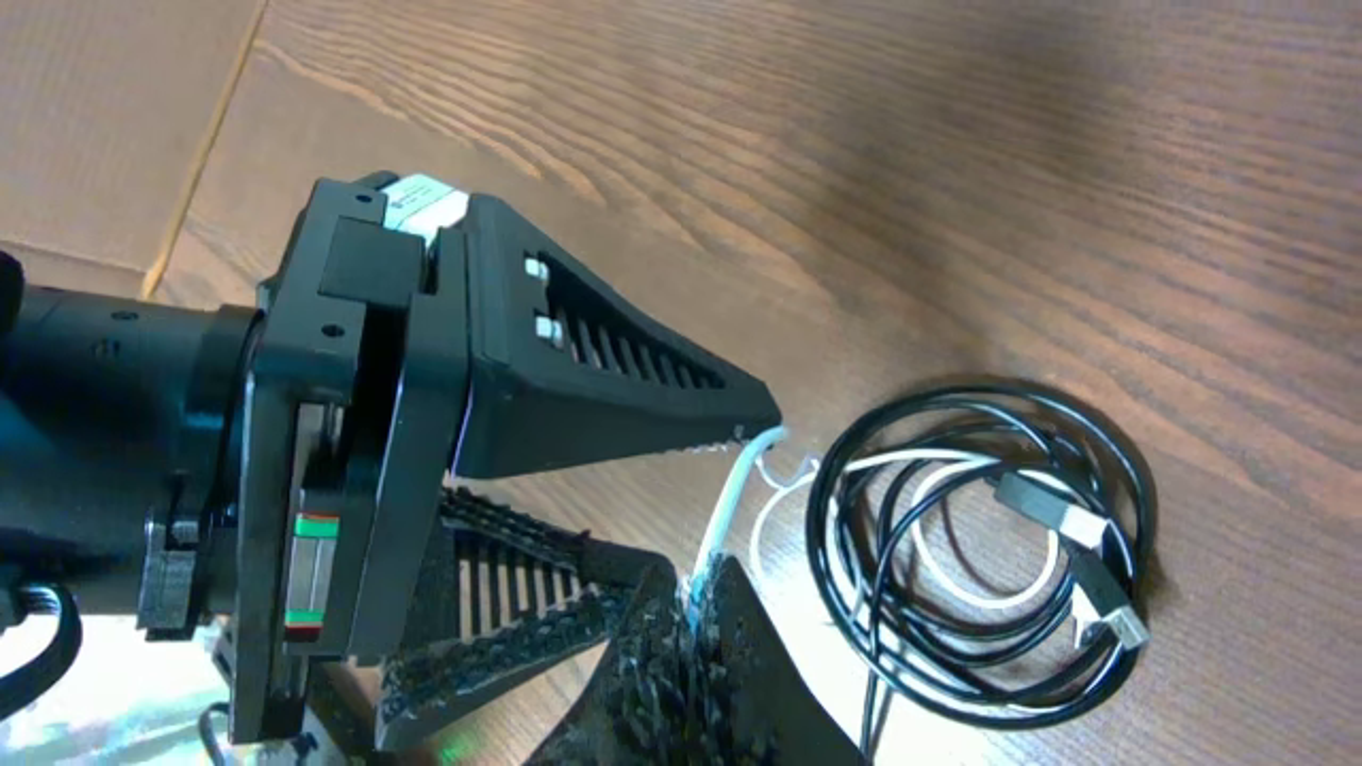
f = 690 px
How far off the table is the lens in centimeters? 32.6 cm
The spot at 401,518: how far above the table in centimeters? 25.3 cm
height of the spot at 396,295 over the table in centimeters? 25.3 cm
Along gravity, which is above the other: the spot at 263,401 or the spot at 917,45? The spot at 263,401
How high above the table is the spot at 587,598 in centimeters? 17.4 cm
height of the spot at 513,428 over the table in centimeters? 24.7 cm
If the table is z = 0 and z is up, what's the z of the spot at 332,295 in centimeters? 26.2 cm
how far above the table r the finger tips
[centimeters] 24.0 cm
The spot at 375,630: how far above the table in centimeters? 24.7 cm
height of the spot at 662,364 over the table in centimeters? 20.3 cm
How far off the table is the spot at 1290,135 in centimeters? 0.0 cm
